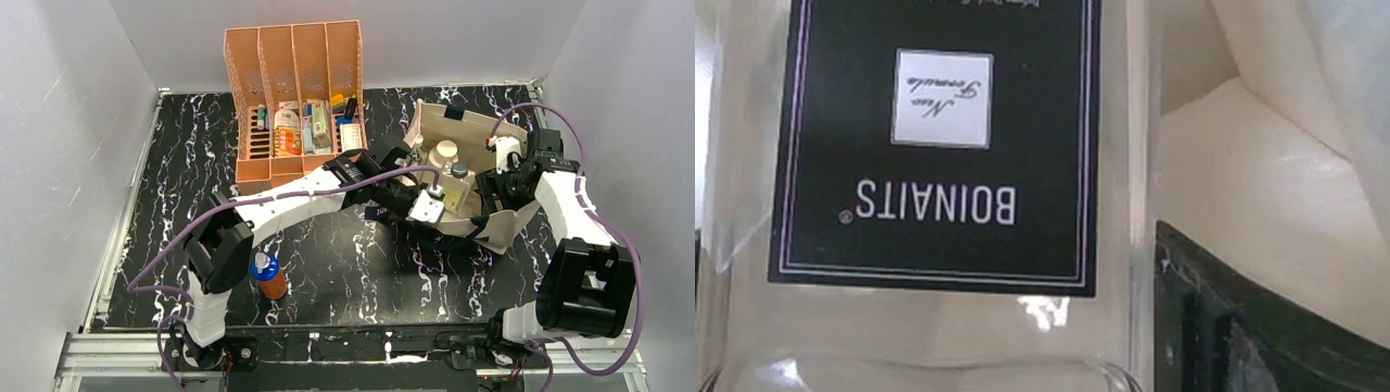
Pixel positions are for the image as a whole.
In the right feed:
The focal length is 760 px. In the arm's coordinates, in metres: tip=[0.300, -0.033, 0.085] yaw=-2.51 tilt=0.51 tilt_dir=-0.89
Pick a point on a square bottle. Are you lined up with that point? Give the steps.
Square bottle: at (941, 64)
Spot straight below the gripper: (937, 232)
Gap right in the image ≈ 0.001 m
Gap up in the image ≈ 0.039 m
Image right, in the arm's axes = (cos(yaw), sin(yaw)) = (cos(-2.51), sin(-2.51)) = (-0.807, -0.590)
Image up, in the arm's axes = (-sin(yaw), cos(yaw)) = (0.590, -0.807)
Move = gap right × image right + gap up × image up = 0.001 × (-0.807, -0.590) + 0.039 × (0.590, -0.807) = (0.022, -0.032) m
Goal = tip + move = (0.300, -0.033) + (0.022, -0.032) = (0.322, -0.065) m
Length of the move = √(0.022² + (-0.032)²) = 0.039 m
Lined up (within 0.02 m)? 0.039 ≥ 0.02, so no
